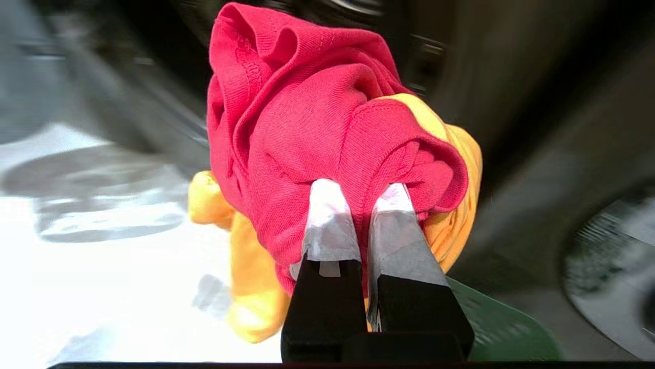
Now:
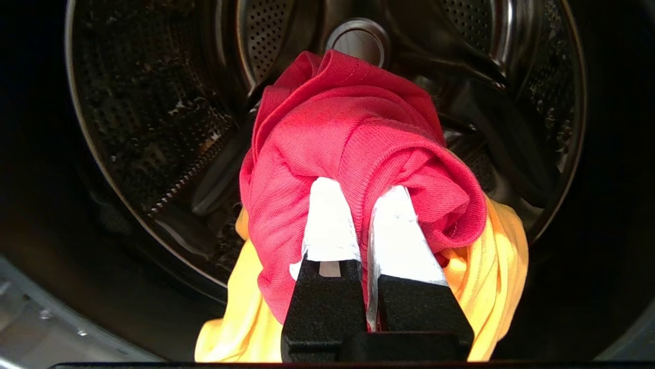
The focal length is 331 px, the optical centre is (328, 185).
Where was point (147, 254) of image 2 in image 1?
[168, 34]
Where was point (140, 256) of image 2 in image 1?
[164, 34]
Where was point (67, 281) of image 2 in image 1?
[123, 32]
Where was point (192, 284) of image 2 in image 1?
[195, 60]
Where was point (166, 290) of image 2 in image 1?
[179, 59]
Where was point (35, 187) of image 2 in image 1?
out of view
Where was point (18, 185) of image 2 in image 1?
out of view
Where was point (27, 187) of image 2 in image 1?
out of view
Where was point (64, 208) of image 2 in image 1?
out of view
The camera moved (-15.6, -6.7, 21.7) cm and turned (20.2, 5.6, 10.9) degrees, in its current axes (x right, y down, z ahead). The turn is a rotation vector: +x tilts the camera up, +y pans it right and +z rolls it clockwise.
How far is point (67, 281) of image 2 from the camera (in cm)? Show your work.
Match in image 1: (123, 32)
Lens distortion: small
Without the rotation = (123, 32) rotated by (-20.2, -5.6, -10.9) degrees = (78, 195)
Shift in y = 195 - 281 = -86 px
Pixels from centre = 195 - 185 = 10 px
Depth = (focal length × move down - pixels from centre × move ahead) / shift = (331 × (-6.7) - 10 × 21.7) / (-86) = (-2217.7 - 217) / (-86) = -2434.7 / (-86) = 28.3 cm
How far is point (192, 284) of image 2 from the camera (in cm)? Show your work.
Match in image 1: (195, 60)
Lens distortion: small
Without the rotation = (195, 60) rotated by (-20.2, -5.6, -10.9) degrees = (154, 208)
Shift in y = 208 - 284 = -76 px
Pixels from centre = 208 - 185 = 23 px
Depth = (focal length × move down - pixels from centre × move ahead) / shift = (331 × (-6.7) - 23 × 21.7) / (-76) = (-2217.7 - 499.1) / (-76) = -2716.8 / (-76) = 35.7 cm
